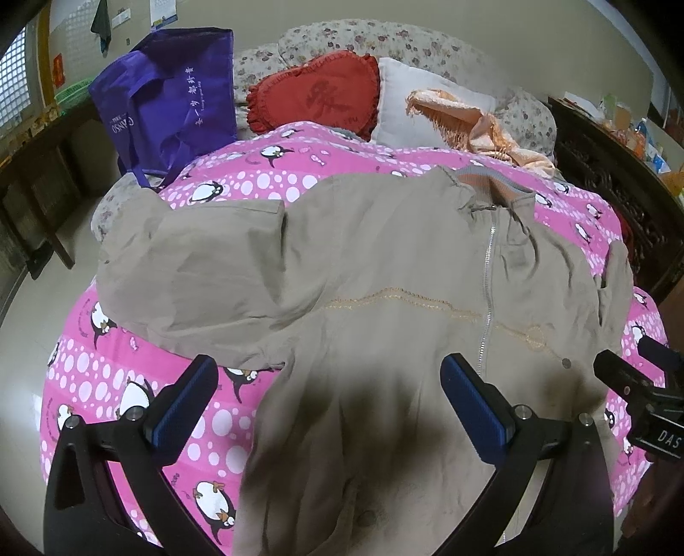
Comparing the cushion at pixel <316, 94> with the bag at pixel <171, 116>, the nearer to the camera is the bag.
Seen from the camera, the surface at <417, 113> lies further off than the surface at <454, 395> by about 0.498 meters.
The camera is separated from the surface at <292, 381> by 0.177 meters.
The distance of the bag at pixel <171, 116> from the cushion at pixel <316, 94> is about 0.418 meters.
